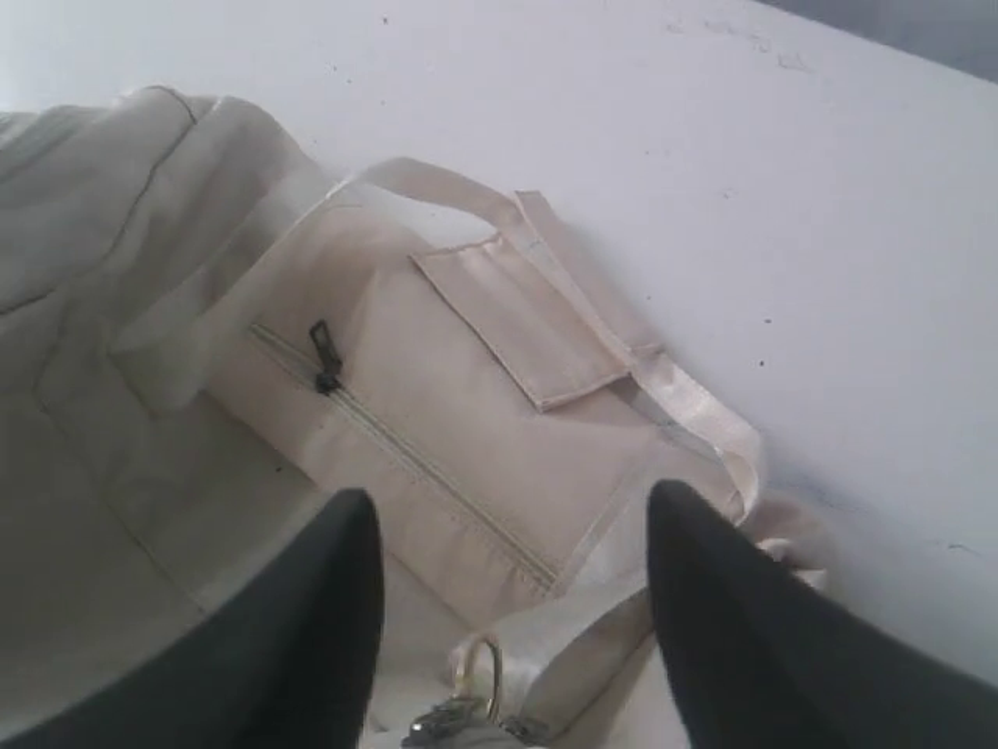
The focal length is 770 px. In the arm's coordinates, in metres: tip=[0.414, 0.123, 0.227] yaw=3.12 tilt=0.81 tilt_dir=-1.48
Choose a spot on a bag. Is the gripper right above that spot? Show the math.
Bag: pixel (240, 354)
Where the gripper would land: (550, 652)
Error right in the image ≈ -0.137 m
Error up in the image ≈ 0.123 m
Image right, in the arm's axes = (cos(yaw), sin(yaw)) = (cos(3.12), sin(3.12)) = (-1.000, 0.022)
Image up, in the arm's axes = (-sin(yaw), cos(yaw)) = (-0.022, -1.000)
Move = error right * image right + error up * image up = -0.137 * (-1.000, 0.022) + 0.123 * (-0.022, -1.000) = (0.134, -0.126) m
New position = tip + move = (0.414, 0.123) + (0.134, -0.126) = (0.548, -0.003) m
Length of the move = sqrt(0.134^2 + (-0.126)^2) = 0.184 m
Lined up (within 0.02 m)? 0.184 >= 0.02, so no
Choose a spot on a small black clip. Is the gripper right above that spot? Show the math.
Small black clip: pixel (328, 381)
Where the gripper would land: (550, 652)
Error right in the image ≈ -0.096 m
Error up in the image ≈ 0.111 m
Image right, in the arm's axes = (cos(yaw), sin(yaw)) = (cos(3.12), sin(3.12)) = (-1.000, 0.022)
Image up, in the arm's axes = (-sin(yaw), cos(yaw)) = (-0.022, -1.000)
Move = error right * image right + error up * image up = -0.096 * (-1.000, 0.022) + 0.111 * (-0.022, -1.000) = (0.094, -0.113) m
New position = tip + move = (0.414, 0.123) + (0.094, -0.113) = (0.508, 0.010) m
Length of the move = sqrt(0.094^2 + (-0.113)^2) = 0.147 m
Lined up (within 0.02 m)? 0.147 >= 0.02, so no
